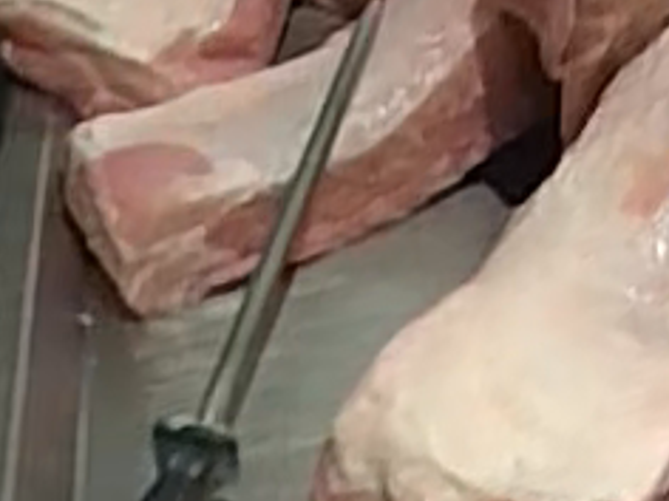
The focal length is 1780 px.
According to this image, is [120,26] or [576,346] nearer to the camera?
[576,346]

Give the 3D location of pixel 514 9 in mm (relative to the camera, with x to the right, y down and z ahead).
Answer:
(89, -120, 900)

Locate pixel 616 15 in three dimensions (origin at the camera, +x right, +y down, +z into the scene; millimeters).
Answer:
(129, -108, 833)

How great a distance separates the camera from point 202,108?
916mm

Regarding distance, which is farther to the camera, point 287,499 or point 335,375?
point 335,375

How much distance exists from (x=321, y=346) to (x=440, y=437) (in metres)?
0.15

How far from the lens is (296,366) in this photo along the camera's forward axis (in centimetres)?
82.3

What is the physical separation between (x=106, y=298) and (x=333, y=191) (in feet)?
0.40

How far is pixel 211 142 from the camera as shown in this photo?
34.03 inches

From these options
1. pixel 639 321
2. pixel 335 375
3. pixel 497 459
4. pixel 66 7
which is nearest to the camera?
pixel 497 459

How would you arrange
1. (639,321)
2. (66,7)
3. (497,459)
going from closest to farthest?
1. (497,459)
2. (639,321)
3. (66,7)

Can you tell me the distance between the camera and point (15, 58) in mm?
938

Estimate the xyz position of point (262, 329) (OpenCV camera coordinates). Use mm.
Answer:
(-33, 36, 816)

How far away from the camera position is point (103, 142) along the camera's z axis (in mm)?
884

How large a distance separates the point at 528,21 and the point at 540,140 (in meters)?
0.06

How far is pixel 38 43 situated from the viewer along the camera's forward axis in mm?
944

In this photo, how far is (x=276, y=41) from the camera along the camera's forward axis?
1029 millimetres

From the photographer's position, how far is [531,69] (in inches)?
35.97

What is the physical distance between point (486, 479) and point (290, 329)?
0.18 m

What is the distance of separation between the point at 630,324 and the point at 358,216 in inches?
7.17

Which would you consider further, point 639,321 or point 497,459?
point 639,321

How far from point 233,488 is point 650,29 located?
295 mm

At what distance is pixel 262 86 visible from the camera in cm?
93.7
